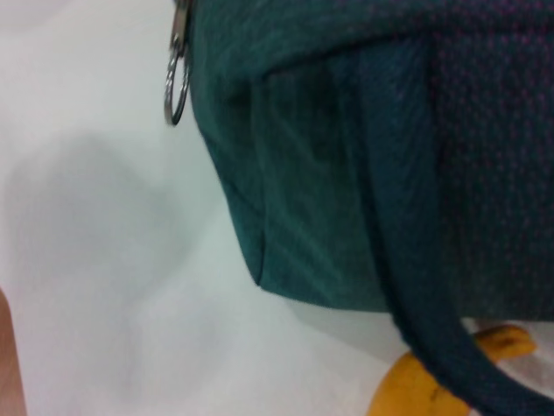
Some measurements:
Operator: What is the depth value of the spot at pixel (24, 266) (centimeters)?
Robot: About 33.2 cm from the camera.
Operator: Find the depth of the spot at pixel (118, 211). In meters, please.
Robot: The spot at pixel (118, 211) sits about 0.327 m away.
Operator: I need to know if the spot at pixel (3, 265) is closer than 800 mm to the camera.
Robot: Yes.
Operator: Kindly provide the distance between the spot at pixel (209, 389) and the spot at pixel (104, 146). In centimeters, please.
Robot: Looks like 16.8 cm.
